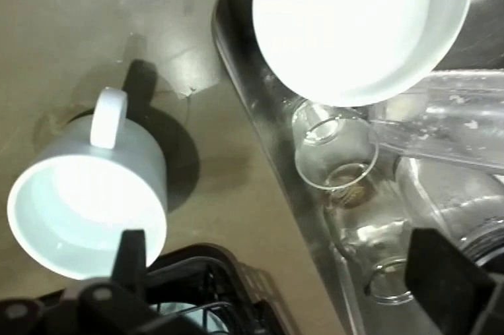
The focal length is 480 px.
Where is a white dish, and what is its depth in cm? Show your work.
Location: (358, 23)
Endpoints: (255, 34), (457, 34)
Size in pixels = 457 − 255 = 202 px
Real size ≈ 15.4 cm
Depth = focal length × real size ÷ size in pixels = 480 × 15.4 ÷ 202 = 36.6 cm
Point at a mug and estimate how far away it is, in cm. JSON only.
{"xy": [88, 194], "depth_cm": 27.9}
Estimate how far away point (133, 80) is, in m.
0.298
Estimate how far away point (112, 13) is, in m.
0.276
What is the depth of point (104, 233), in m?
0.291
